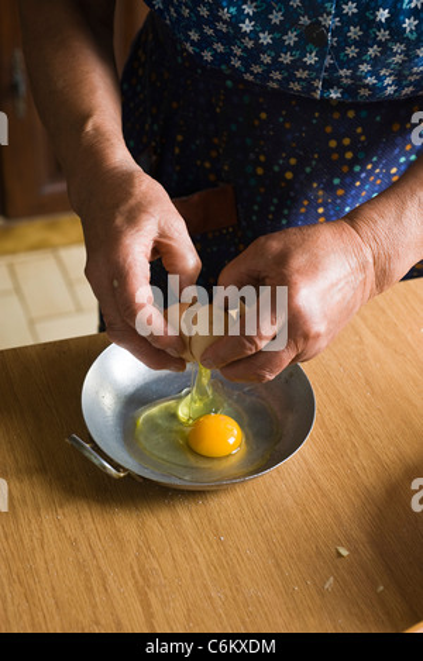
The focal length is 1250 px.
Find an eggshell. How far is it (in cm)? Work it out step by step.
Pixel: (199, 326)
Endpoints: (174, 327), (241, 313)
Apparent size = √((241 − 174)² + (327 − 313)²) = 68 px
Physical size ≈ 4.2 cm
Depth = focal length × physical size / apparent size = 1250 × 4.2 / 68 = 77.2 cm
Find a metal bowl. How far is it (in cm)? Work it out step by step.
Pixel: (150, 385)
Endpoints: (82, 410), (313, 419)
Apparent size = √((313 − 82)² + (419 − 410)²) = 231 px
Physical size ≈ 14.8 cm
Depth = focal length × physical size / apparent size = 1250 × 14.8 / 231 = 80.1 cm
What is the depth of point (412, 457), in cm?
78.2
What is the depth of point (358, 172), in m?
0.853
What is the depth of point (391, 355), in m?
0.853
